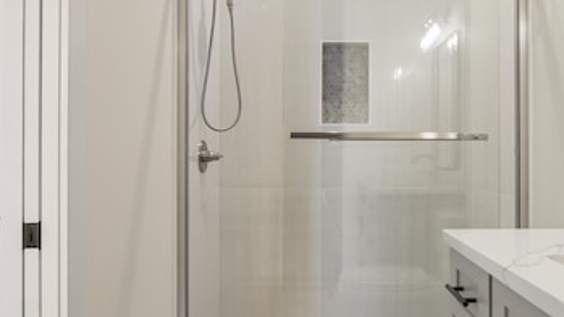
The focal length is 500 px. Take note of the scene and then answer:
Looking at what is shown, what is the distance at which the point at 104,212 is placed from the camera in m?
1.44

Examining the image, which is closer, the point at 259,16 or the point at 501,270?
the point at 501,270

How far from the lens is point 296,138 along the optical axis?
237cm

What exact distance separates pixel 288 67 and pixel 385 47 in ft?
1.53

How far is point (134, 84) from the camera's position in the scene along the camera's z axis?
1.69m

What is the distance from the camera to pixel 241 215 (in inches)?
96.2

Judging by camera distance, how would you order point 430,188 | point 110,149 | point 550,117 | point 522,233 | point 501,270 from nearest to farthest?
point 501,270 < point 522,233 < point 110,149 < point 550,117 < point 430,188

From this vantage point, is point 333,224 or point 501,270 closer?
point 501,270

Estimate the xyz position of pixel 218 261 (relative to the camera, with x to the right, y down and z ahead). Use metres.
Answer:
(-0.29, 0.49, 2.43)

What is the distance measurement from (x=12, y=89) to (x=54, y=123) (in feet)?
0.40

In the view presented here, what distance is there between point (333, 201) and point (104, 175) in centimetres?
117

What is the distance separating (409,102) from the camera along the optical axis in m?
2.24

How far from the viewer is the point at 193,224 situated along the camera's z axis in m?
2.24

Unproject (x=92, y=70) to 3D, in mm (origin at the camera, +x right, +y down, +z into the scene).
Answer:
(-483, -229, 1363)

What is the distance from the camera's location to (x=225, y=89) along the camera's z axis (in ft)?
7.93

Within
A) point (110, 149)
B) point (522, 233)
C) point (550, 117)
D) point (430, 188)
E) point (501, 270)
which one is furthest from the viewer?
point (430, 188)

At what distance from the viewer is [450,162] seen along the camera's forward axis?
2219 millimetres

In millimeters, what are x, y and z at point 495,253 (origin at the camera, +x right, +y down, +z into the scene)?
(436, 193, 971)

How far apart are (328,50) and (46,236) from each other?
1.51 metres

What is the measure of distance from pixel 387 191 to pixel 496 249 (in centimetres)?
129

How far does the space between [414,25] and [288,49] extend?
1.97 feet

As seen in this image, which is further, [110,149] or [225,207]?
[225,207]

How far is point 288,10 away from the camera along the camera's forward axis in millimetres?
2363
